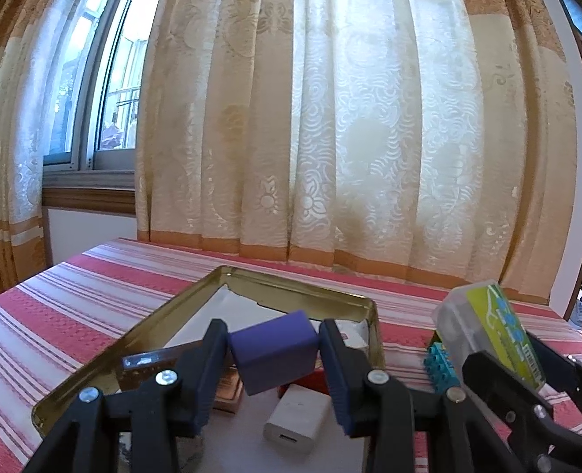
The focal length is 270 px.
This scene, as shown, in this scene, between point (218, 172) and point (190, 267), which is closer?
point (190, 267)

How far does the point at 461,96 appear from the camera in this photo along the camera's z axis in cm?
40.0

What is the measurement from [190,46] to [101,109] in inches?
18.63

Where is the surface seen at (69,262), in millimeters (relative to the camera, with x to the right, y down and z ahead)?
(-402, 38, 367)

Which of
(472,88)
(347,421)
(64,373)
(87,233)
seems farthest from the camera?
(87,233)

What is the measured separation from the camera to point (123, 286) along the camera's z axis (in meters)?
0.34

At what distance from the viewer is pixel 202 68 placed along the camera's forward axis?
0.42 metres

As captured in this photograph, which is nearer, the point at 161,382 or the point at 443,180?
the point at 161,382

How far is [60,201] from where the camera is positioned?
1.920ft

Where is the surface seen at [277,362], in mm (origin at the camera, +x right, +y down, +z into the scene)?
(-5, 54, 108)

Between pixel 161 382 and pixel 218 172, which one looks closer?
pixel 161 382

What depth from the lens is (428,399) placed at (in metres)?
0.07

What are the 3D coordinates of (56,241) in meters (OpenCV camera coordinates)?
(-0.747, -0.003, 0.619)

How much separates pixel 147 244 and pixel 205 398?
1.731 feet

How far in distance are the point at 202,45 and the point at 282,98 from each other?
19.8 cm

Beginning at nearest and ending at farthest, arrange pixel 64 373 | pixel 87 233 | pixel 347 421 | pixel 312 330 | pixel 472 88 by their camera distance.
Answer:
pixel 347 421 < pixel 312 330 < pixel 64 373 < pixel 472 88 < pixel 87 233

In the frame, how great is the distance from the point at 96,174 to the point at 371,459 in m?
0.85

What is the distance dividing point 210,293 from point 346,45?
0.53m

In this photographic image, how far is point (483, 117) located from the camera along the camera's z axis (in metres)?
0.40

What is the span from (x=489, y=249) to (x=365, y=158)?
0.35 meters

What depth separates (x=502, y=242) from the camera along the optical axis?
1.557ft

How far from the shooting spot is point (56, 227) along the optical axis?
0.61 meters

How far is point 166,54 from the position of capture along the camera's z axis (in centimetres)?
41.8
